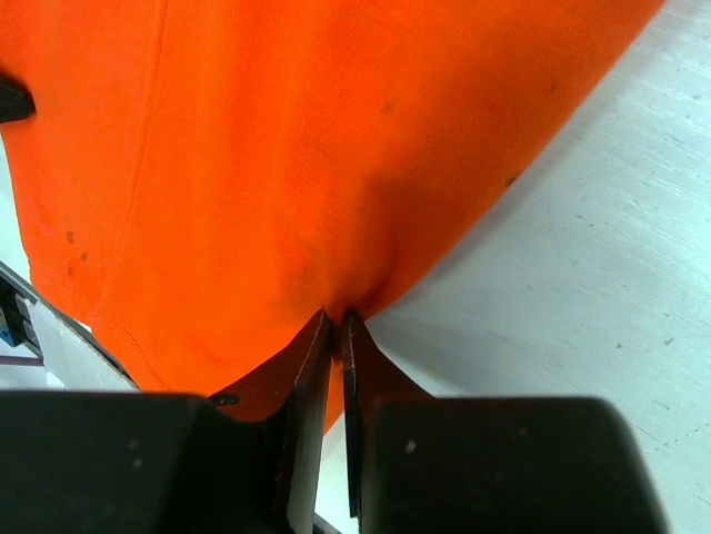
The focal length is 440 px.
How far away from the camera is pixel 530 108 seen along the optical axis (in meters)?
0.093

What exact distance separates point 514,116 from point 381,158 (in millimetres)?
32

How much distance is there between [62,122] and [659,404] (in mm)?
231

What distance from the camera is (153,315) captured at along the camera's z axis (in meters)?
0.202

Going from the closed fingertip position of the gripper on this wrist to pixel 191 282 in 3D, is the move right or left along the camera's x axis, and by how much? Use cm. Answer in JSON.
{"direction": "left", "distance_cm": 6.1}

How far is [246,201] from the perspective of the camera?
0.468ft

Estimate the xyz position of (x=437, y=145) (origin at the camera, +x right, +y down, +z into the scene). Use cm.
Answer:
(1.9, -3.0, 10.3)

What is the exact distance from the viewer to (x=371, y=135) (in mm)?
108

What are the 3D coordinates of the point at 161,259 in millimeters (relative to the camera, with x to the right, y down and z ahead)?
(-82, -6, 182)

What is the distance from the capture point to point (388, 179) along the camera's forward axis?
11.0 centimetres

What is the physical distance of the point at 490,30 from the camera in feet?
0.290

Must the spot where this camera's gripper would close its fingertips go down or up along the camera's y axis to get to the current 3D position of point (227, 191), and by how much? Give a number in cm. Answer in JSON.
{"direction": "up", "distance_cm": 4.4}

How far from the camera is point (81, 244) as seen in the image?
210 millimetres

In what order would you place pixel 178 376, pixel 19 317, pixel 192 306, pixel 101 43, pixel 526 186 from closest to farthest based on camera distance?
pixel 526 186 → pixel 101 43 → pixel 192 306 → pixel 178 376 → pixel 19 317

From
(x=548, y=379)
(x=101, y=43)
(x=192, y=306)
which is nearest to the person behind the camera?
(x=548, y=379)

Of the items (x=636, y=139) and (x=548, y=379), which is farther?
(x=548, y=379)

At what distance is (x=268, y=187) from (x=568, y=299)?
91 millimetres

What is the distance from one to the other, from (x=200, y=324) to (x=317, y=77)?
117mm

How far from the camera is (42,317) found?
0.294m

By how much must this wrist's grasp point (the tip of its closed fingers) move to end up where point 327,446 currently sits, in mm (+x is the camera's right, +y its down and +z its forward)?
(-7, 61, 45)

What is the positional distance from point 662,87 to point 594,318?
2.11 inches

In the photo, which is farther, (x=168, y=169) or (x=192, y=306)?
(x=192, y=306)

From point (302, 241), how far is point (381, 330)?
40 mm

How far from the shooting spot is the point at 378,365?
9.9 cm

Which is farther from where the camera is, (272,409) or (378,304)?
(378,304)

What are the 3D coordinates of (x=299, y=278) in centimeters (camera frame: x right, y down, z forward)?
(-1.8, 0.2, 13.9)

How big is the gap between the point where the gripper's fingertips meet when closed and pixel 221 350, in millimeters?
62
